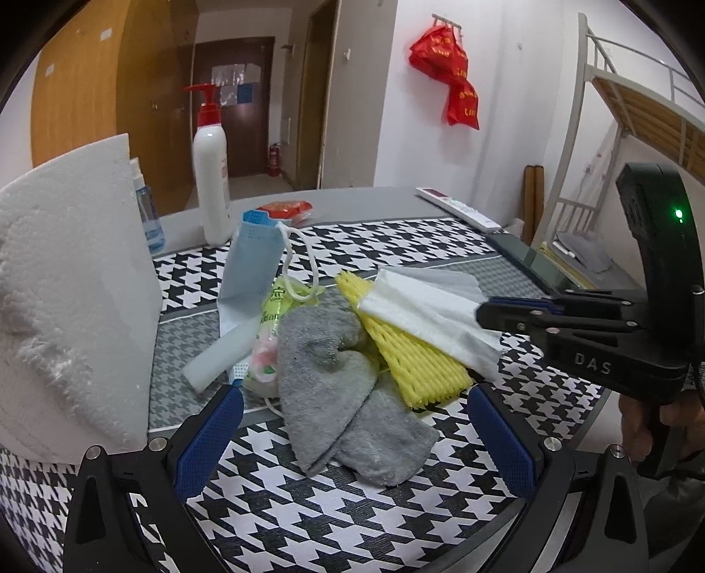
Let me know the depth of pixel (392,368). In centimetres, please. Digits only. 15.1
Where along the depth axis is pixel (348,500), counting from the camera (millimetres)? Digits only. 118
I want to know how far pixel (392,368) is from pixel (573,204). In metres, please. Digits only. 1.653
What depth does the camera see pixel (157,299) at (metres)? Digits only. 0.197
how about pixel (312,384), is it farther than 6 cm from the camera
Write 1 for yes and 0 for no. 1
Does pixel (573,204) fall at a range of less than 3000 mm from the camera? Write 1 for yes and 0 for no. 1
